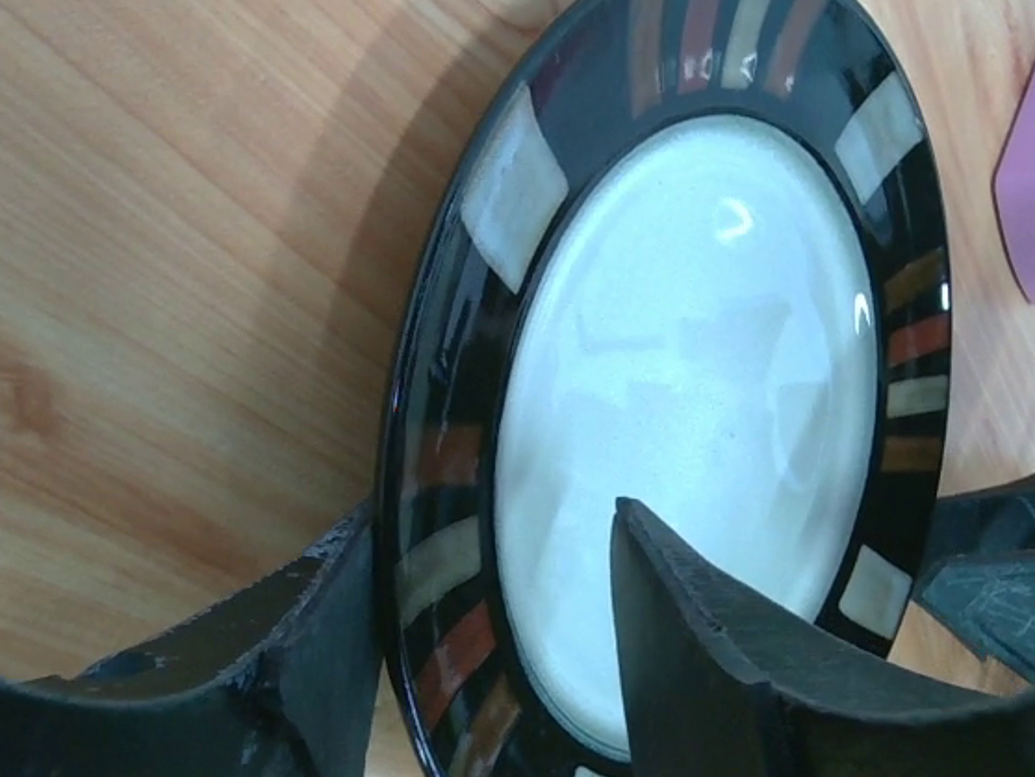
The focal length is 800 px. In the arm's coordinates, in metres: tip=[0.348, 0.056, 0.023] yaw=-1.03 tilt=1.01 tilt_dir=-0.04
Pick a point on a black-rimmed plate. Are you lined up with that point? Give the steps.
Black-rimmed plate: pixel (672, 351)
Going straight down, the gripper lands at: (485, 508)
Error right in the image: about 0.061 m
Error up in the image: about 0.030 m
Image right, in the arm's axes = (cos(yaw), sin(yaw)) = (cos(-1.03), sin(-1.03)) = (0.515, -0.857)
Image up, in the arm's axes = (-sin(yaw), cos(yaw)) = (0.857, 0.515)
Move = error right * image right + error up * image up = 0.061 * (0.515, -0.857) + 0.030 * (0.857, 0.515) = (0.057, -0.037) m
New position = tip + move = (0.348, 0.056) + (0.057, -0.037) = (0.405, 0.019) m
Length of the move = sqrt(0.057^2 + (-0.037)^2) = 0.068 m
Lined up (within 0.02 m)? 0.068 >= 0.02, so no
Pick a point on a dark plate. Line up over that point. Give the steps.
Dark plate: pixel (689, 41)
Going straight down, the gripper lands at: (485, 508)
Error right in the image: about 0.044 m
Error up in the image: about 0.093 m
Image right, in the arm's axes = (cos(yaw), sin(yaw)) = (cos(-1.03), sin(-1.03)) = (0.515, -0.857)
Image up, in the arm's axes = (-sin(yaw), cos(yaw)) = (0.857, 0.515)
Move = error right * image right + error up * image up = 0.044 * (0.515, -0.857) + 0.093 * (0.857, 0.515) = (0.102, 0.010) m
New position = tip + move = (0.348, 0.056) + (0.102, 0.010) = (0.450, 0.066) m
Length of the move = sqrt(0.102^2 + 0.010^2) = 0.102 m
Lined up before moving (within 0.02 m)? 0.102 >= 0.02, so no
